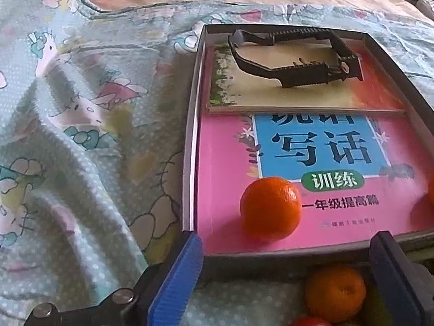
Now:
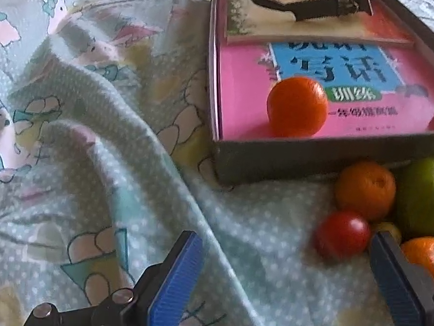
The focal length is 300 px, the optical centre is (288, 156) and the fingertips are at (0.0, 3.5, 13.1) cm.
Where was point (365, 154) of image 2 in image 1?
[337, 259]
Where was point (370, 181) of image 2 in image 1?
[339, 289]
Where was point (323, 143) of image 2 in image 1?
[292, 257]
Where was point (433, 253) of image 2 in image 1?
out of view
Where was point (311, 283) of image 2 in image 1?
out of view
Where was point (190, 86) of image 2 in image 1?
[167, 171]
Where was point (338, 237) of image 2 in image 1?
out of view
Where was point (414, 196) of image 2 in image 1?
[382, 302]
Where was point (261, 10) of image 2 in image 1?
[247, 75]
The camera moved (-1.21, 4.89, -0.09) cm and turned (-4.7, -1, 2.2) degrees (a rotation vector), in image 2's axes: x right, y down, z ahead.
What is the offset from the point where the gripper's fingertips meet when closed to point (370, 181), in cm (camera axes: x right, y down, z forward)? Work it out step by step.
Same point in image 1: (339, 289)
Lens distortion: too large to triangulate
Depth ≈ 17.0 cm
Right of the camera ≈ 4.8 cm
Down from the camera ≈ 1.4 cm
Offset = (right, down, depth) − fingertips = (4.8, 1.4, 17.0) − (0.0, 3.5, 13.1) = (4.8, -2.1, 3.9) cm
Would the fingertips close on that exact spot? no
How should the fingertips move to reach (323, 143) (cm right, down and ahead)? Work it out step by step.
Same point in image 1: (292, 257)
Lens distortion: small
Corrected for the turn = (292, 257) rotated by (4.7, 1, -2.2) degrees = (300, 230)
Parallax in y = 230 − 143 = 87 px
Pixels from centre = 230 − 156 = 74 px
Depth = (focal length × move down − pixels from centre × move ahead) ÷ parallax = (300 × 4.89 − 74 × (-0.09)) ÷ 87 = (1467 − (-6.66)) ÷ 87 = 1473.66 ÷ 87 = 16.9 cm
Right of the camera = (x − centre x) × depth ÷ focal length = (323 − 288) × 16.9 ÷ 300 = 2.0 cm
Down from the camera = (y − centre y) × depth ÷ focal length = (143 − 156) × 16.9 ÷ 300 = -0.7 cm
Offset = (right, down, depth) − fingertips = (2.0, -0.7, 16.9) − (0.0, 3.5, 13.1) = (2.0, -4.2, 3.8) cm
Would the fingertips close on that exact spot? no
